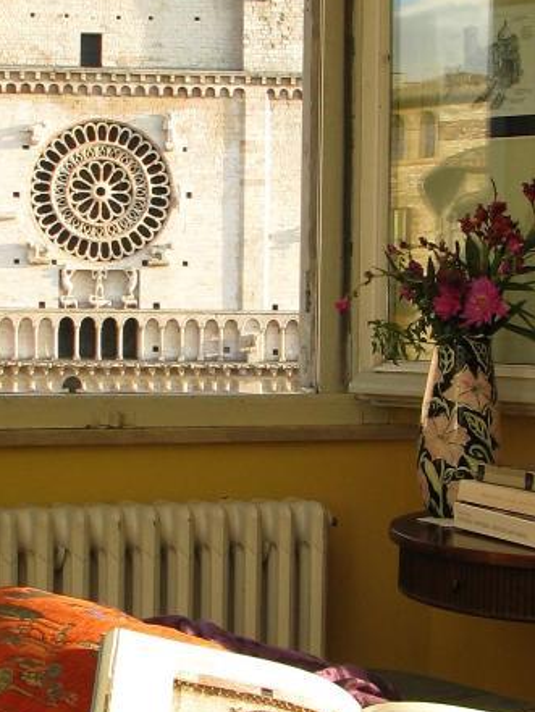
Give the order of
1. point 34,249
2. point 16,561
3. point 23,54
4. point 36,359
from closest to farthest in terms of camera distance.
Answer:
point 16,561, point 36,359, point 23,54, point 34,249

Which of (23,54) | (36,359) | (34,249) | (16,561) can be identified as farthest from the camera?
(34,249)

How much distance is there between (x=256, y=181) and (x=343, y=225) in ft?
70.9

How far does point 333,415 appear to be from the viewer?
3526 millimetres

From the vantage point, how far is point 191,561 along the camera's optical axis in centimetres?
324

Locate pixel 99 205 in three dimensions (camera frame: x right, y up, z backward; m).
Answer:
(-2.48, 2.22, -24.54)

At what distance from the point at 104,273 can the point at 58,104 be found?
3.02 metres

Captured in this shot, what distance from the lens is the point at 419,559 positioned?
2915 millimetres

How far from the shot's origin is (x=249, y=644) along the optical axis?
6.46 ft

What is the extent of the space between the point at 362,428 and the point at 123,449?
52cm

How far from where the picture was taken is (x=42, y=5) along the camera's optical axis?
2423 centimetres

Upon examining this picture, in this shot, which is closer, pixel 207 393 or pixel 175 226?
pixel 207 393

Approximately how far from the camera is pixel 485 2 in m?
3.41

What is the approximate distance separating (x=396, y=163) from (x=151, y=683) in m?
2.22

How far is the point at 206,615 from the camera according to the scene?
325 centimetres

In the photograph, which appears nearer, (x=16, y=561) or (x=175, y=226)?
(x=16, y=561)

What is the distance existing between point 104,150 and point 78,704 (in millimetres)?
24442

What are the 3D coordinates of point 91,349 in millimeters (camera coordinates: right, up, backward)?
(-1931, 71, -18233)

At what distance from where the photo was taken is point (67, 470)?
3287 millimetres

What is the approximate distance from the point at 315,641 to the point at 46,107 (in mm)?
21496

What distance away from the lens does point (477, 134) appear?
3.43 m

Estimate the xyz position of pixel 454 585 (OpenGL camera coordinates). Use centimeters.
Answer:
(32, -39, -282)

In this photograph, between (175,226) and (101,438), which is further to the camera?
(175,226)
